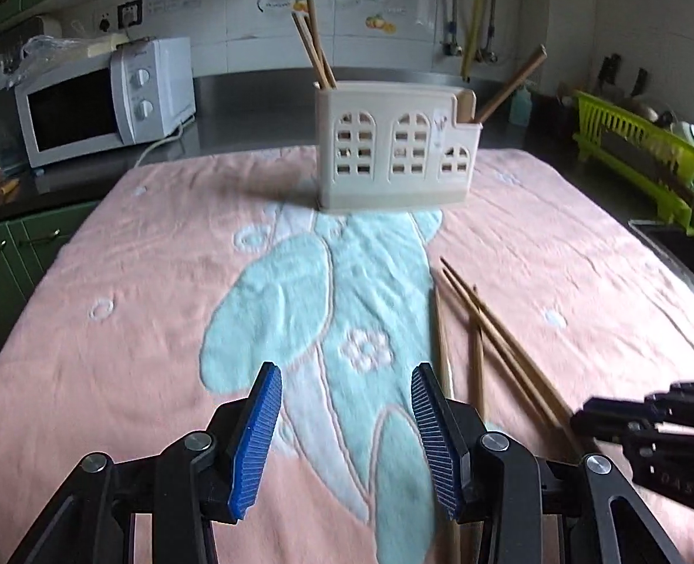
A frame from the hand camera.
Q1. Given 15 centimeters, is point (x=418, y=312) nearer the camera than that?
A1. no

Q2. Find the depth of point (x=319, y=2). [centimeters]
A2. about 85.8 centimeters

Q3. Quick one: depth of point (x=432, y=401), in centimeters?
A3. about 9.4 centimeters

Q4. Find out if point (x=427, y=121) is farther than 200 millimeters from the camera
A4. yes

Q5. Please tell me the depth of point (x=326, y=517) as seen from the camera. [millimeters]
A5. about 162 millimeters

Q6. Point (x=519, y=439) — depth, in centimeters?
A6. about 19.7 centimeters

